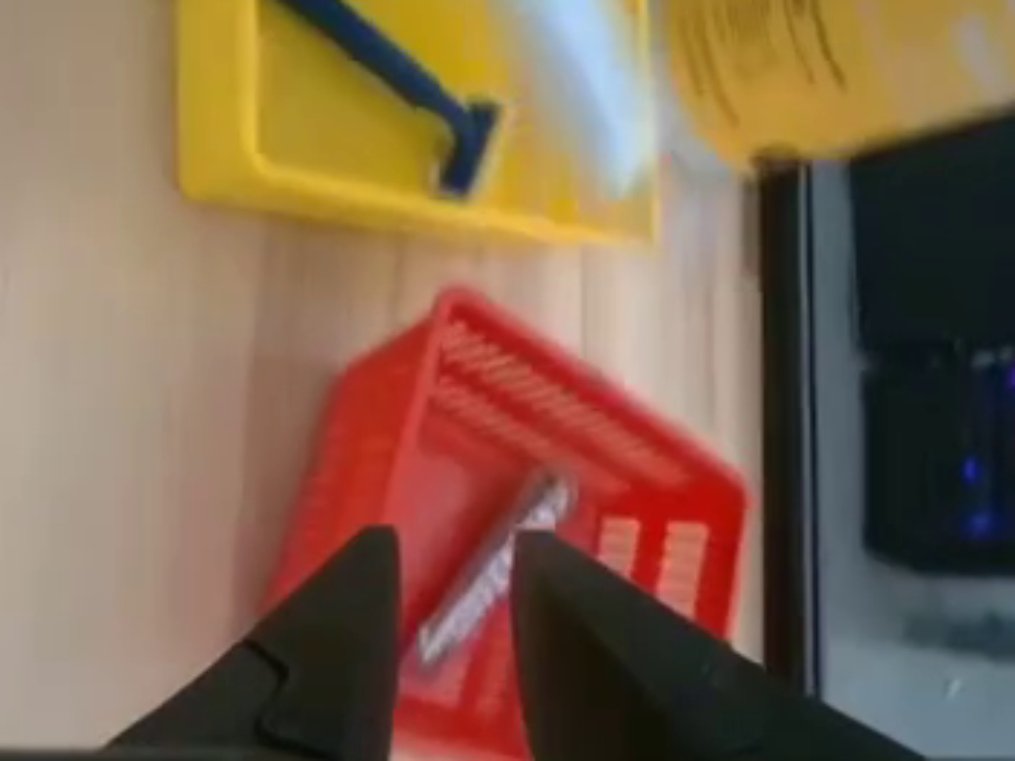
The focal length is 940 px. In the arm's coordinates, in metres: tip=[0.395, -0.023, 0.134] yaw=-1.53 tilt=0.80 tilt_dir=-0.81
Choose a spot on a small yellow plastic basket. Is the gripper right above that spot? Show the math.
Small yellow plastic basket: at (333, 151)
Going straight down, the gripper lands at: (52, 546)
Gap right in the image ~ 0.077 m
Gap up in the image ~ 0.118 m
Image right, in the arm's axes = (cos(yaw), sin(yaw)) = (cos(-1.53), sin(-1.53)) = (0.041, -0.999)
Image up, in the arm's axes = (-sin(yaw), cos(yaw)) = (0.999, 0.041)
Move = gap right * image right + gap up * image up = 0.077 * (0.041, -0.999) + 0.118 * (0.999, 0.041) = (0.121, -0.072) m
Target = tip + move = (0.395, -0.023) + (0.121, -0.072) = (0.516, -0.095) m
Distance to move = sqrt(0.121**2 + (-0.072)**2) = 0.141 m
Lined up (within 0.02 m)? 0.141 >= 0.02, so no
